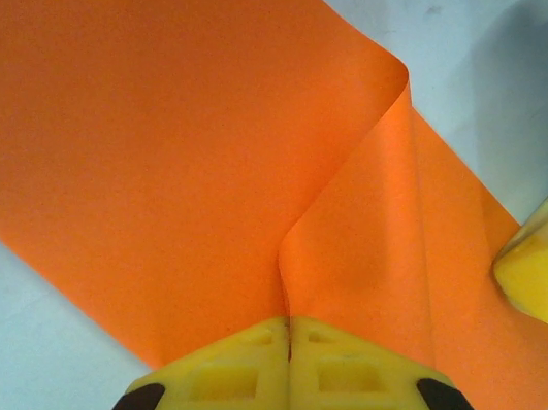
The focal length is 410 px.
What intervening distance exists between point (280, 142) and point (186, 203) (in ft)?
0.095

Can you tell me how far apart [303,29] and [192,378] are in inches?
3.61

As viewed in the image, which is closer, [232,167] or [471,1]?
[232,167]

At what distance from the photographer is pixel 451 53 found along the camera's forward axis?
0.125 m

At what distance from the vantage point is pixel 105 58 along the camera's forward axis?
96 mm

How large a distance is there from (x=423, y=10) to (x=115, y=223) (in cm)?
11.0

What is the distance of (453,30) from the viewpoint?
126 mm

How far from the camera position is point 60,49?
3.69 inches

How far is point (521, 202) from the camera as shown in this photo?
0.417 ft

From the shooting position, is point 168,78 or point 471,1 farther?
point 471,1

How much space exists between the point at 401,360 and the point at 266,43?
3.28 inches

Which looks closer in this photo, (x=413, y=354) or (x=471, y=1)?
(x=413, y=354)

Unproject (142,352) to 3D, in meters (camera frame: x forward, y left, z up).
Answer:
(0.093, 0.030, -0.033)

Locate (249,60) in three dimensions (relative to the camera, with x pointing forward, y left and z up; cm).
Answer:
(10.6, 0.7, 3.8)

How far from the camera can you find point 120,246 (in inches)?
3.70

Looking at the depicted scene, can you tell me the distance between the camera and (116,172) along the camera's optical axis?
0.095 metres

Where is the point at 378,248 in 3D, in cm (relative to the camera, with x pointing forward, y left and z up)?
(10.6, -2.7, -1.1)

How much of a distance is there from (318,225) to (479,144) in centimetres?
6.1

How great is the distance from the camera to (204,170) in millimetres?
101

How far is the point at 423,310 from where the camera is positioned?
0.354 ft

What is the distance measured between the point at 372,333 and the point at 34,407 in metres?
0.077
